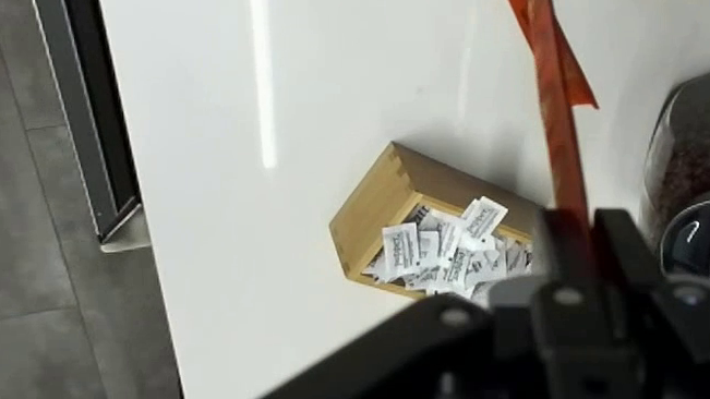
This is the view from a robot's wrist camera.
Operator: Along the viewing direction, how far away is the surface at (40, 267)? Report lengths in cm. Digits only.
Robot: 178
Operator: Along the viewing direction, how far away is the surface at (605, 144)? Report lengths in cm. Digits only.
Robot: 66
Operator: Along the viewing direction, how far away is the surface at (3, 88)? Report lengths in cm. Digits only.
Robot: 149
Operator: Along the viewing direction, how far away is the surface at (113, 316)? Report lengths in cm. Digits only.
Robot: 195
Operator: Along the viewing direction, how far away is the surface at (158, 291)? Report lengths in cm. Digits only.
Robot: 193
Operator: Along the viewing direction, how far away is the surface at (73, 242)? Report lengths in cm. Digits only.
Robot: 177
